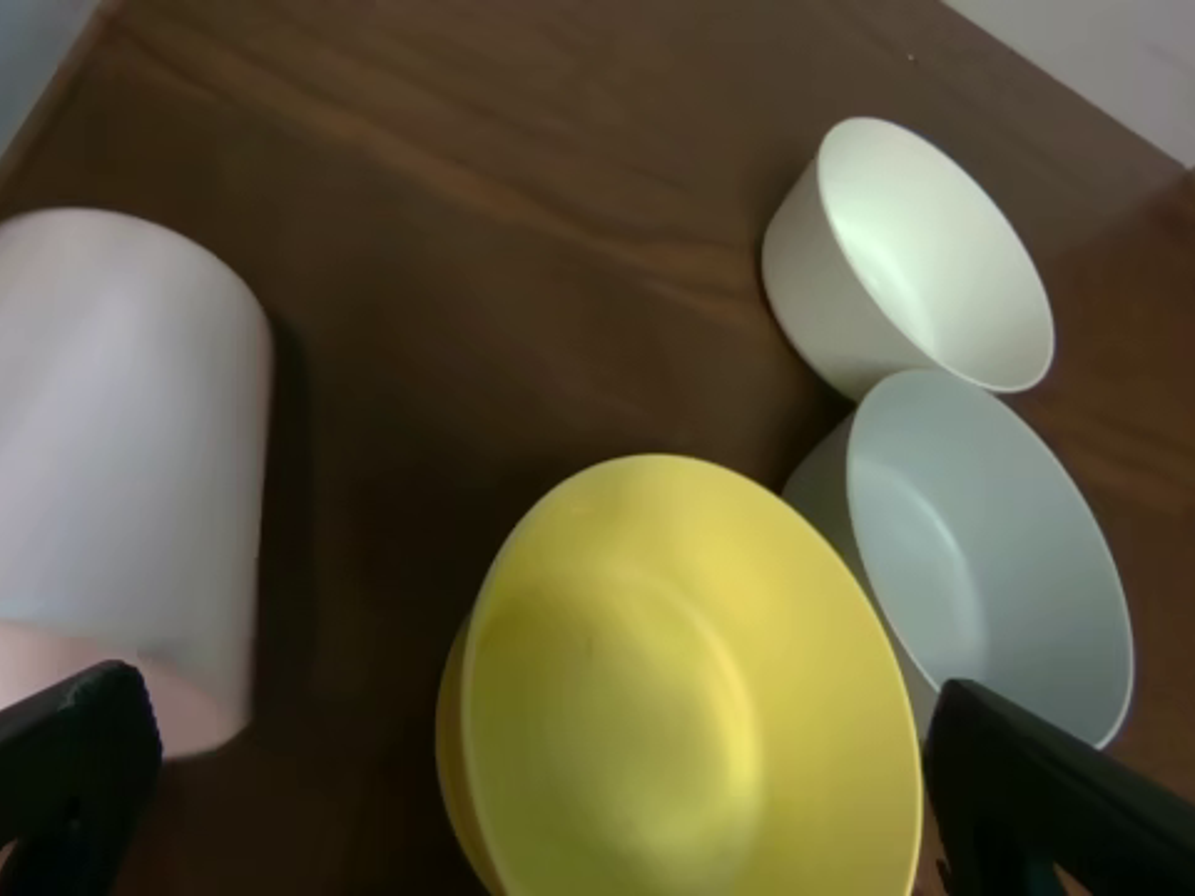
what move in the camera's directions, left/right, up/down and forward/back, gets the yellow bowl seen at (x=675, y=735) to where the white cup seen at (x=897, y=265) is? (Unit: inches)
Right by 4.8 inches, up by 6.1 inches, forward by 5.4 inches

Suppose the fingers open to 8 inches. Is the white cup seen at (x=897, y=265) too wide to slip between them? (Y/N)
N

